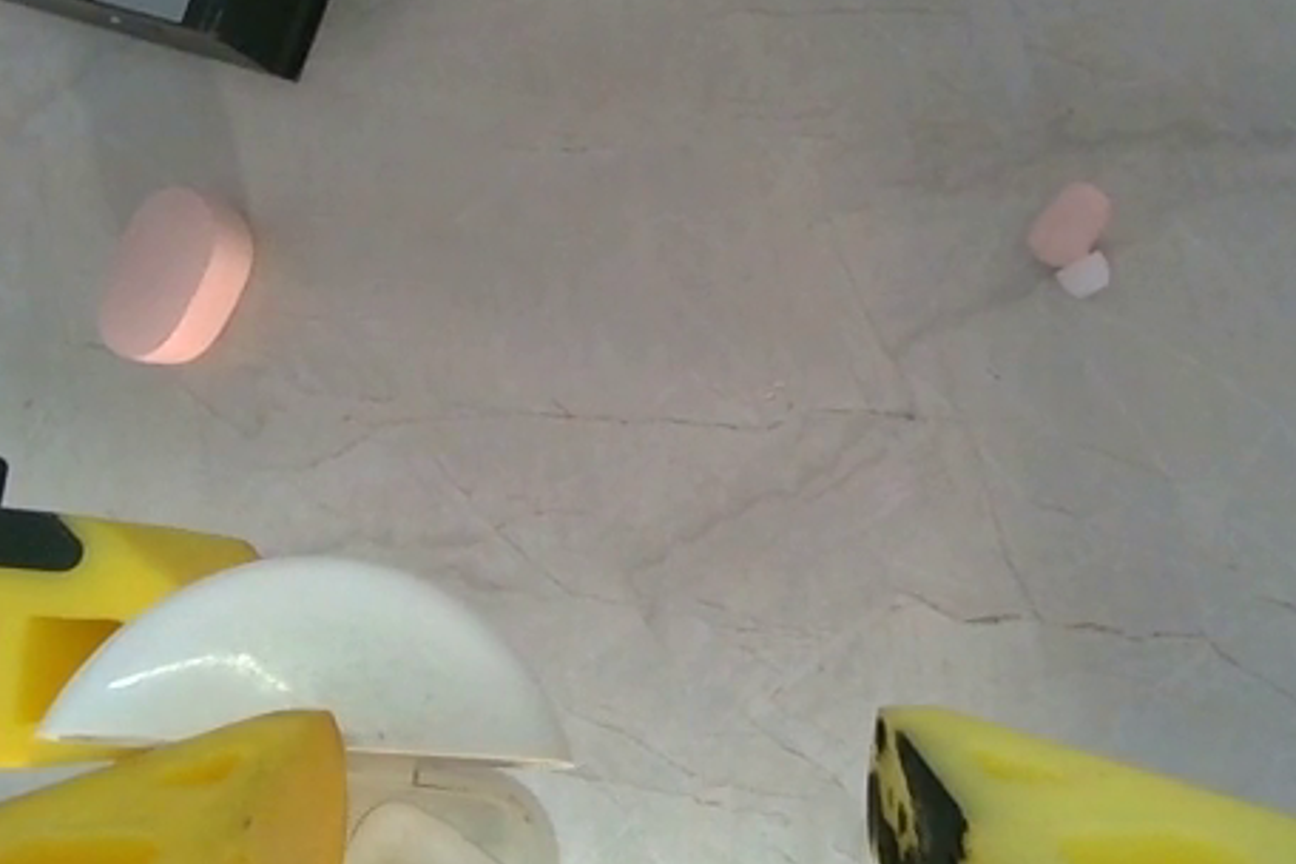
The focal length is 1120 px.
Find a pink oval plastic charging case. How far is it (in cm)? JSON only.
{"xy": [183, 257], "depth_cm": 35.9}
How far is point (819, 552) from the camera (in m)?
0.293
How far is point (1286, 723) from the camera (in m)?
0.249
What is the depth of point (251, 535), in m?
0.362
